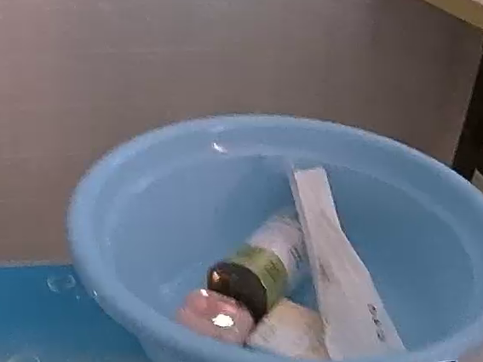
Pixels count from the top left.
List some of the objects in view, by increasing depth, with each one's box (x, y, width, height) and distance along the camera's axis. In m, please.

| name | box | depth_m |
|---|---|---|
| white paper packet | [290, 167, 114, 193] | 0.287 |
| pink round container | [175, 288, 80, 57] | 0.305 |
| dark bottle | [207, 210, 101, 112] | 0.318 |

